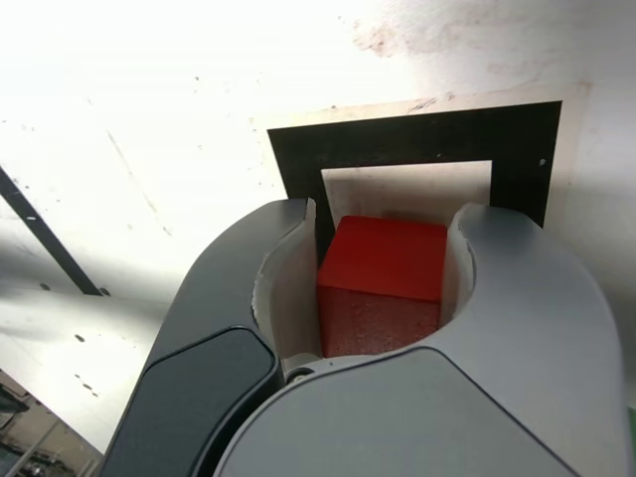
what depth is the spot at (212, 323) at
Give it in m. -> I'd say 0.076 m.
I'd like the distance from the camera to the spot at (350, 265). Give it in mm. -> Estimated at 128 mm.
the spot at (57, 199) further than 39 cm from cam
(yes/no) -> No
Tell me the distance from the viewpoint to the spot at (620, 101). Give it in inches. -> About 4.2 in from the camera.
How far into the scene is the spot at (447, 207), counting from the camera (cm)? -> It's roughly 14.6 cm from the lens.
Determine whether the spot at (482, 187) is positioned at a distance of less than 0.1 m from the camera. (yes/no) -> No
